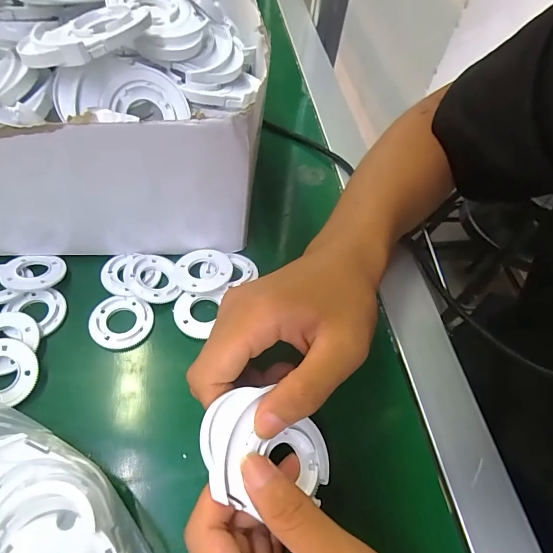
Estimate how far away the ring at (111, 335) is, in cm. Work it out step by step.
Edges: (88, 323), (154, 323)
Physical span ~ 4.6 cm
Span in pixels = 154 - 88 = 66 px
Focal length ~ 370 px
Distance from the camera = focal length * physical span / span in pixels = 370 * 4.6 / 66 = 25.8 cm
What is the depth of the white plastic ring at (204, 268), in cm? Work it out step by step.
Edges: (174, 271), (233, 271)
Physical span ~ 4.4 cm
Span in pixels = 233 - 174 = 59 px
Distance from the camera = focal length * physical span / span in pixels = 370 * 4.4 / 59 = 27.6 cm
